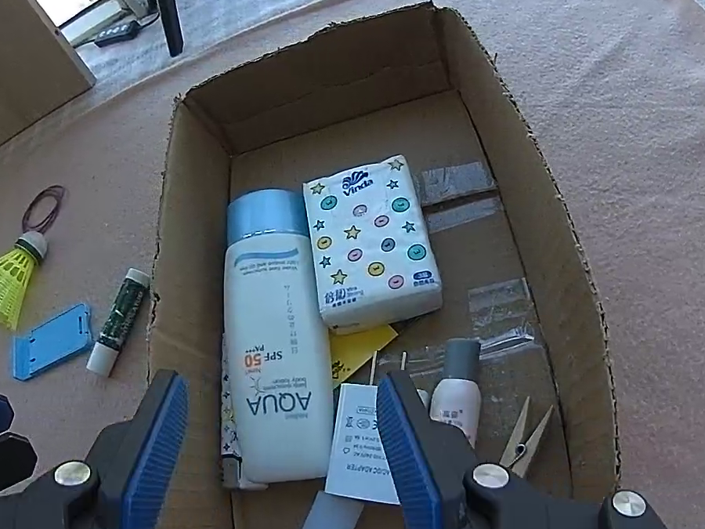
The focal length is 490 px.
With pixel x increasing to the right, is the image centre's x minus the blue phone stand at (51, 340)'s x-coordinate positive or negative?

positive

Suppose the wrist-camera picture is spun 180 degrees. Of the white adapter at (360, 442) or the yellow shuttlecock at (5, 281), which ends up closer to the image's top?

the white adapter

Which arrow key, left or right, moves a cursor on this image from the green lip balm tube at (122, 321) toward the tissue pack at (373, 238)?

right

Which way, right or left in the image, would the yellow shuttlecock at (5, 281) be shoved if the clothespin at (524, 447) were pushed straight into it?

left

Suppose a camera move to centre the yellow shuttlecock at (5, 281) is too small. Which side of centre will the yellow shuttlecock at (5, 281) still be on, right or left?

left

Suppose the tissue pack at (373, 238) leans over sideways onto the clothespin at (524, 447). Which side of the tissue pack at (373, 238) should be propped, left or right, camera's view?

right

